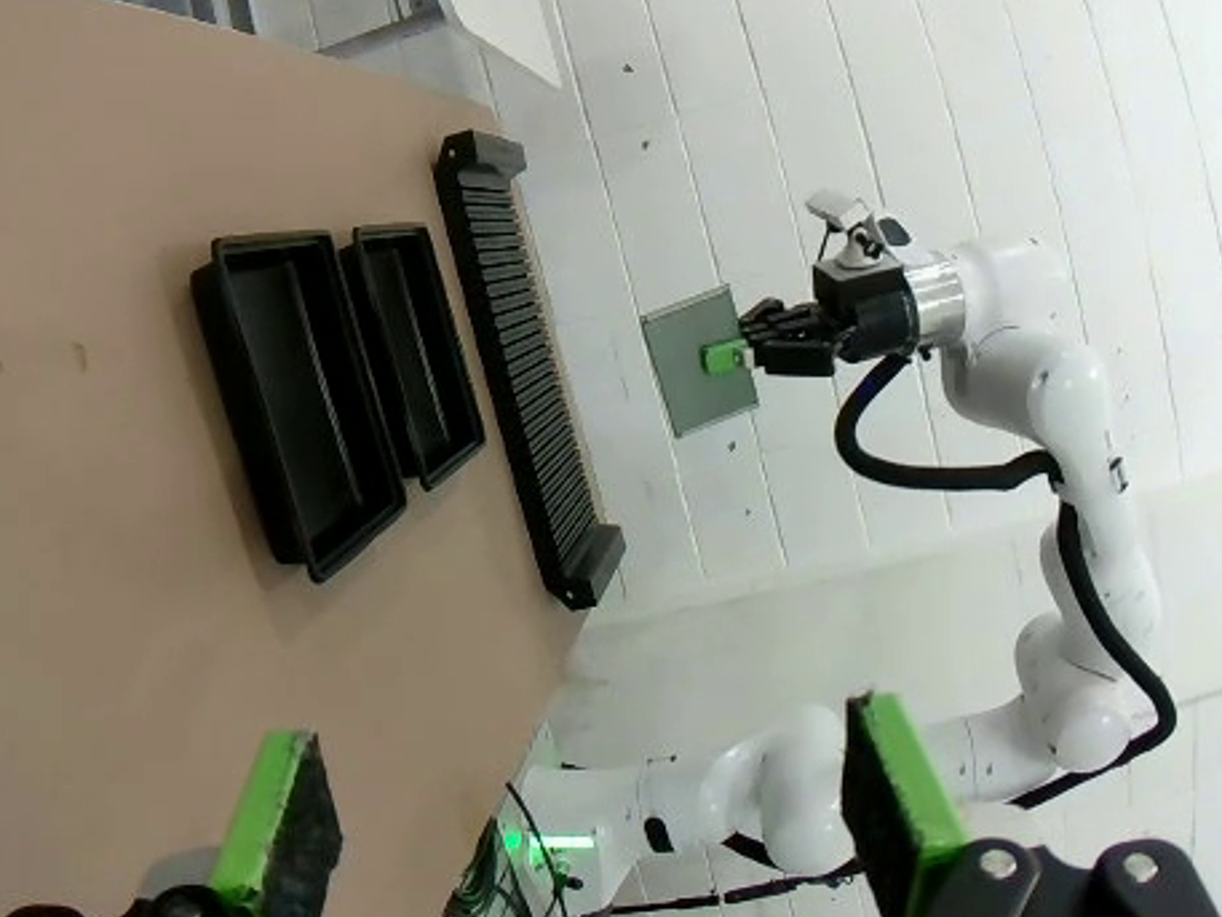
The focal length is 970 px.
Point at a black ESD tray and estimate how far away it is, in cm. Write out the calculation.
Position in the image: (276, 314)
Opposite edges: (253, 235), (347, 561)
Apparent size = √((347 − 253)² + (561 − 235)²) = 339 px
Physical size ≈ 19.0 cm
Distance = focal length × physical size ÷ apparent size = 970 × 19.0 ÷ 339 = 54.4 cm
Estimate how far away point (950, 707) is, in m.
2.026
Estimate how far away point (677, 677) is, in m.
2.142
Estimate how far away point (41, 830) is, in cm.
29.7
